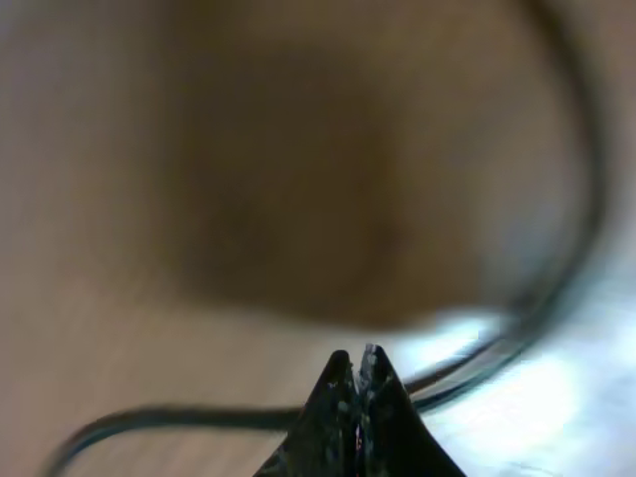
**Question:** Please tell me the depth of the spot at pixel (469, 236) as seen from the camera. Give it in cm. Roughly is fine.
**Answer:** 11 centimeters.

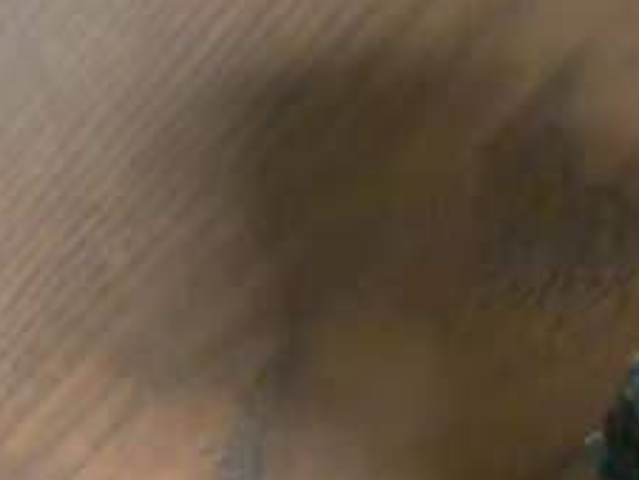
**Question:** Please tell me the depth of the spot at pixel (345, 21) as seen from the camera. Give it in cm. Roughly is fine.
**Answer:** 21 centimeters.

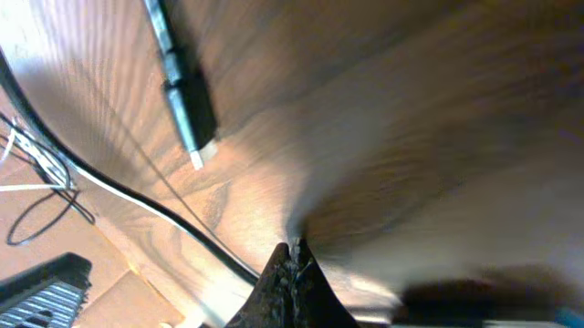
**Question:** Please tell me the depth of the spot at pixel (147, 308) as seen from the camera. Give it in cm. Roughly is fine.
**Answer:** 82 centimeters.

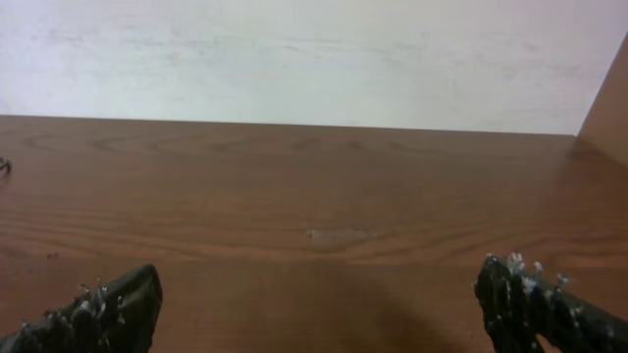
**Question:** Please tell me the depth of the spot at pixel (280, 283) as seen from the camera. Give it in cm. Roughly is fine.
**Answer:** 29 centimeters.

